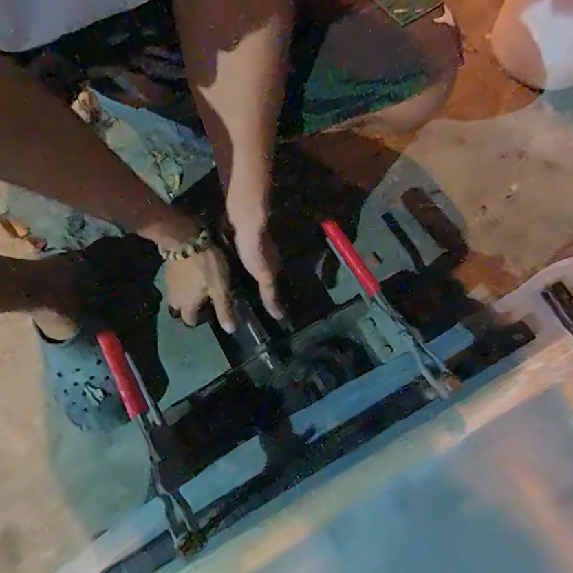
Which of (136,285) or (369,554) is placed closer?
(369,554)

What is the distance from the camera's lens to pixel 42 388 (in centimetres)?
59.7

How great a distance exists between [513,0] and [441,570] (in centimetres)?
84.4

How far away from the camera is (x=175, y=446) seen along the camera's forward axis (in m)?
0.48

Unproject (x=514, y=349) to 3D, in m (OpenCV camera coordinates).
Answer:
(0.304, 0.084, 0.532)

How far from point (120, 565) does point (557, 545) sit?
0.51 meters

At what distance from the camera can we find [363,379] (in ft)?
1.70

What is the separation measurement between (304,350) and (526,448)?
0.31 metres

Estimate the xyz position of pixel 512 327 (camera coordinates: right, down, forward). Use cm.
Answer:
(30.4, 5.6, 53.7)

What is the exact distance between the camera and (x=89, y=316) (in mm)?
562

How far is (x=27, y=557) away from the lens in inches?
21.37

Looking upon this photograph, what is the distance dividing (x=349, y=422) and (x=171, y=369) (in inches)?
10.62

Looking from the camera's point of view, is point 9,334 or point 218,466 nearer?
point 218,466

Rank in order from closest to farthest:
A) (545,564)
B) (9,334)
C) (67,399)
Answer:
(545,564)
(67,399)
(9,334)

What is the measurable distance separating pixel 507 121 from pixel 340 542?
2.323 feet

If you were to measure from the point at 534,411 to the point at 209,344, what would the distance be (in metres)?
0.45

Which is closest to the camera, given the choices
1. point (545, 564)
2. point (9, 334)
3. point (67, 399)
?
point (545, 564)

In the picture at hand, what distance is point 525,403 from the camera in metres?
0.51

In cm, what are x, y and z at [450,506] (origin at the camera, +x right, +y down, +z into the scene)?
(20.5, 27.7, 49.7)

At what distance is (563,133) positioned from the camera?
69.1cm

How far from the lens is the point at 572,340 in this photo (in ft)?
1.65

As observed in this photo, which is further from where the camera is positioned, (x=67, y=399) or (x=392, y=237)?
(x=392, y=237)

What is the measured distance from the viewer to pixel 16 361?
61.5 centimetres
